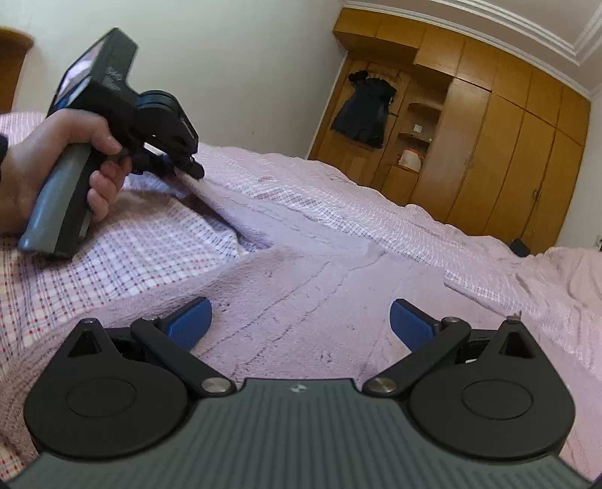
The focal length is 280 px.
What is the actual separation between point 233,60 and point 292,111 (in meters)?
1.16

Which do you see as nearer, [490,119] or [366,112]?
[490,119]

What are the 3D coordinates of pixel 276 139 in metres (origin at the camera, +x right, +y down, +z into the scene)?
(-0.288, -1.290, 3.202)

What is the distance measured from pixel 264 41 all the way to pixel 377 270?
9.742 ft

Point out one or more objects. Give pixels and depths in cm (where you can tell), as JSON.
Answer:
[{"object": "wooden wardrobe", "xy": [489, 150], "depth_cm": 251.4}, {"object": "checked bedcover", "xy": [150, 240]}, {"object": "lilac fleece garment", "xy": [320, 285]}, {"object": "wooden headboard", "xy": [11, 56]}]

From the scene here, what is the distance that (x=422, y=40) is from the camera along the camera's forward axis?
2.64 metres

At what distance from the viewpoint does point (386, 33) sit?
2821mm

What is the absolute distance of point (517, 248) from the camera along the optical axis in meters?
2.35

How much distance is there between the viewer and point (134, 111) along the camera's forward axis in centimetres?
18.0

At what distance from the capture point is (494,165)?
2509 mm

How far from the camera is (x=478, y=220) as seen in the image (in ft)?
8.75

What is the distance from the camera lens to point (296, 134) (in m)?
3.48

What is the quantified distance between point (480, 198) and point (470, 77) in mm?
1489

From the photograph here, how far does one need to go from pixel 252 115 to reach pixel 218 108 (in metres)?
0.48

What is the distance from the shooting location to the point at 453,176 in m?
2.74

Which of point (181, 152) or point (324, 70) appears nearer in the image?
point (181, 152)

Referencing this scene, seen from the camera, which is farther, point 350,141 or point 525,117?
point 350,141

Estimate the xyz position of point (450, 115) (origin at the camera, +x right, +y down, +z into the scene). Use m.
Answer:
(1.721, -1.514, 2.657)
